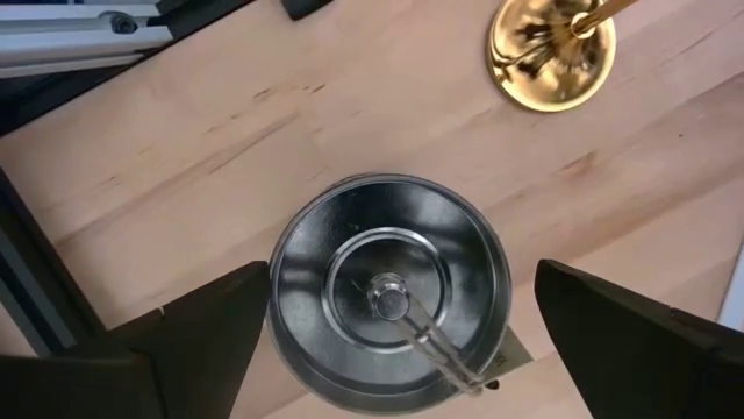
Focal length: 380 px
1. Which way, closer to the camera or farther from it, must the lid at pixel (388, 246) be carried to arrive at the brass holder at pixel (551, 35)?
farther
2. Across the image, toward the lid, which way does the brass holder at pixel (551, 35) need to go? Left or right?
left
3. If the lid is your reference, is the brass holder at pixel (551, 35) up or down in this image?
up
